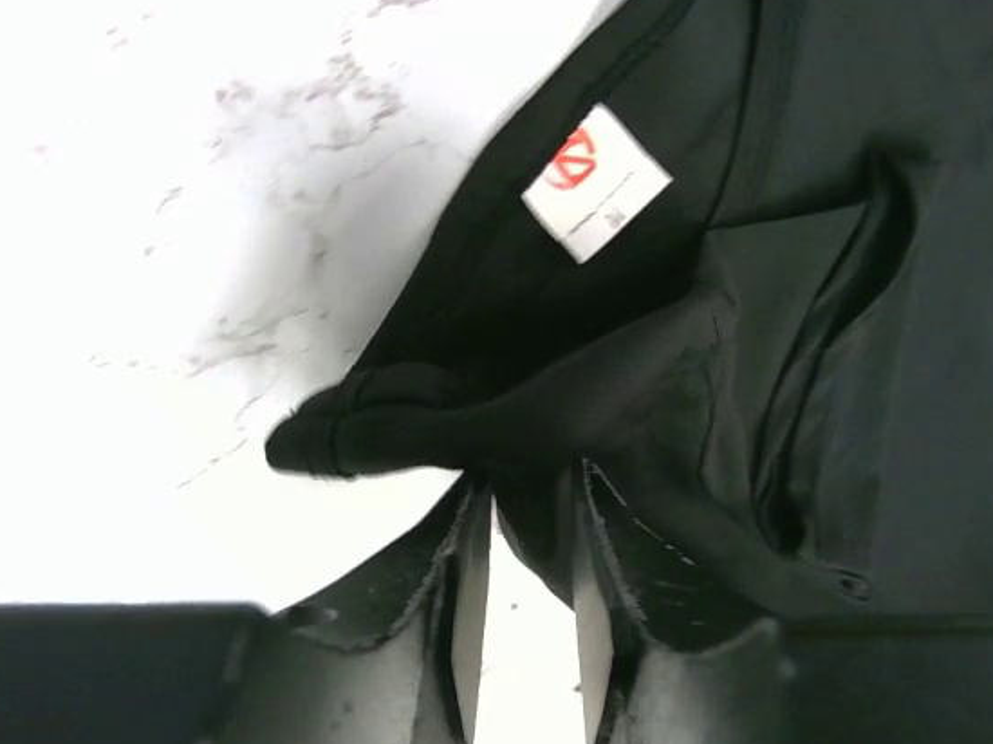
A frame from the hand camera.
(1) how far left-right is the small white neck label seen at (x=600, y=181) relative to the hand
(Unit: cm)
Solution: Right 1.8 cm.
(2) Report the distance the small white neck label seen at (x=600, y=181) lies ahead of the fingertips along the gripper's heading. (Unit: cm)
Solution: ~7.1 cm.
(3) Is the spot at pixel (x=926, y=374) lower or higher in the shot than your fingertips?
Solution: Higher.
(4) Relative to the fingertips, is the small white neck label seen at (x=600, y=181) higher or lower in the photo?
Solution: Higher.
